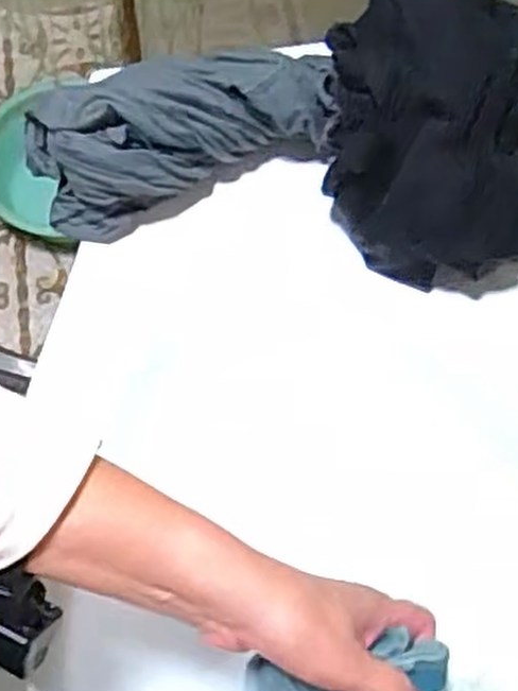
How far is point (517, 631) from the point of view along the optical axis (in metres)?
0.617

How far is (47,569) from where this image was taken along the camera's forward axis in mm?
373

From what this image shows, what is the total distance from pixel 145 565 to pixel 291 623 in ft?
0.234

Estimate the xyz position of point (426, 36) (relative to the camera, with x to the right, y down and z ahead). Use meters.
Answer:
(0.102, -0.189, 0.544)

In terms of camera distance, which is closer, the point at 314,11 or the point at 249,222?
the point at 249,222

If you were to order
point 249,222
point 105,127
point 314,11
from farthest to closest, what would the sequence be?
point 314,11 → point 249,222 → point 105,127

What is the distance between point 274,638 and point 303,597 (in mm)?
23

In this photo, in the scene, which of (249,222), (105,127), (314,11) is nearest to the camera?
(105,127)

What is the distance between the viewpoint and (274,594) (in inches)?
15.02

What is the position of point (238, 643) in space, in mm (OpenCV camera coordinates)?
(-10, 140, 391)

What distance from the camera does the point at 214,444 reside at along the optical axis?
604mm

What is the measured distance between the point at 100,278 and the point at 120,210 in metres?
0.050

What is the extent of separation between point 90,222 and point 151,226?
1.71 inches

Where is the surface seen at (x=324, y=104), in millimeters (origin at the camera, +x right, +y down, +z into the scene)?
(42, -159, 577)

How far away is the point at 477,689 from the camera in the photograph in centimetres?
58.7

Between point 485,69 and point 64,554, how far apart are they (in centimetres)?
37.9

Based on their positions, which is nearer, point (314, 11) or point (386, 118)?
point (386, 118)

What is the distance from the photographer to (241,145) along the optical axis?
59.8 cm

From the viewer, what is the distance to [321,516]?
61.7 cm

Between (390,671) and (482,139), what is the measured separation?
326mm

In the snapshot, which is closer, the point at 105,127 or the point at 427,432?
the point at 105,127

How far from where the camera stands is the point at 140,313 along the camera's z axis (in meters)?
0.601

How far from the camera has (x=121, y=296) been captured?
1.961ft
